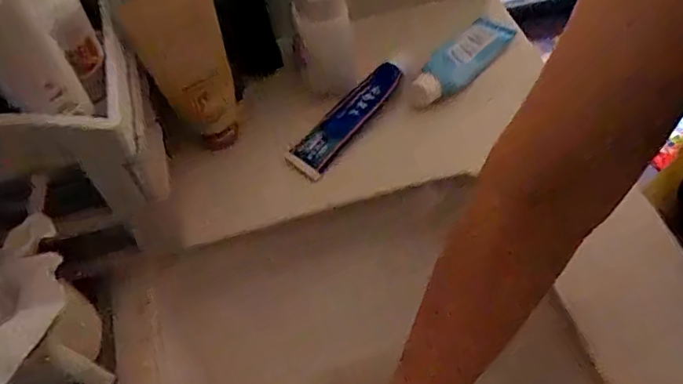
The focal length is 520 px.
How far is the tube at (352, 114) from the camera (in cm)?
52.6
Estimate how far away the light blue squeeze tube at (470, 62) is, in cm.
55.7
